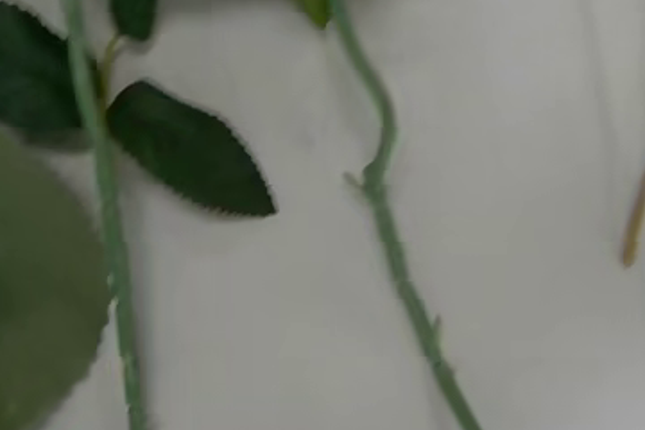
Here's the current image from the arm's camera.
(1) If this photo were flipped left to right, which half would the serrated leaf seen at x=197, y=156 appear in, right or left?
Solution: right
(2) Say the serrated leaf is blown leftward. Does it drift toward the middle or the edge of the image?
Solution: the edge
